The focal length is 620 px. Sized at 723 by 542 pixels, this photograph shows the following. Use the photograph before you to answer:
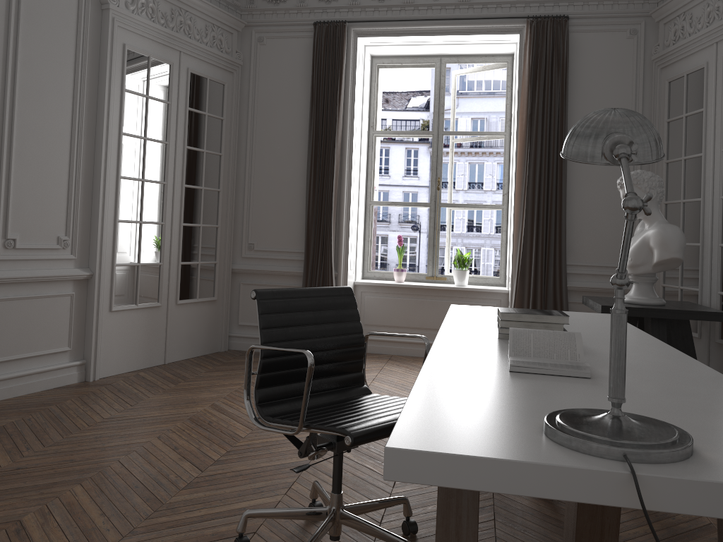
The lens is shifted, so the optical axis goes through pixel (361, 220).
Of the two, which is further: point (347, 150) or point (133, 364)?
point (347, 150)

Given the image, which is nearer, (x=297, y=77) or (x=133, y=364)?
(x=133, y=364)

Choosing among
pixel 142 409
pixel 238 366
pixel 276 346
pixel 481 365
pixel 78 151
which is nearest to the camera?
pixel 481 365

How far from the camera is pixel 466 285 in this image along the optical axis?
6.04 meters

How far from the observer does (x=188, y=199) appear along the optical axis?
17.8 ft

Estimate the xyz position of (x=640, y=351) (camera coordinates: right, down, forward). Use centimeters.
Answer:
(102, 48, 228)

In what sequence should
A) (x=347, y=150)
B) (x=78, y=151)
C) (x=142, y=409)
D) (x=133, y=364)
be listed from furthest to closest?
(x=347, y=150) → (x=133, y=364) → (x=78, y=151) → (x=142, y=409)

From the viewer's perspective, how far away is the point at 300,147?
19.5 ft

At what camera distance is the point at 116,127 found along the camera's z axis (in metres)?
4.69

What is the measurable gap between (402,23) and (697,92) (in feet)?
8.34

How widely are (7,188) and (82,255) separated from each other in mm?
741

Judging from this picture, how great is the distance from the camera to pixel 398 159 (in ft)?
30.5

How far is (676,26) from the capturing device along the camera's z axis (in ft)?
16.3

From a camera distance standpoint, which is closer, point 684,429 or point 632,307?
point 684,429

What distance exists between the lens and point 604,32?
546 cm

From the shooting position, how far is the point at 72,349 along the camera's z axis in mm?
4455

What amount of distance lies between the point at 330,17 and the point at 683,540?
195 inches

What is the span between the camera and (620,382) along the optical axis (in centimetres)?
121

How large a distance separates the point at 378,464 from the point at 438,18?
4.07 metres

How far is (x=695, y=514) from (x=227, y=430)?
9.59ft

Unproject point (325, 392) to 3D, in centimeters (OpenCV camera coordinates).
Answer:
(-13, 65, 234)

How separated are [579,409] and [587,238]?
4388 mm

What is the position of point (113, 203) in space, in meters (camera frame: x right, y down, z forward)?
(-1.86, -0.13, 4.68)
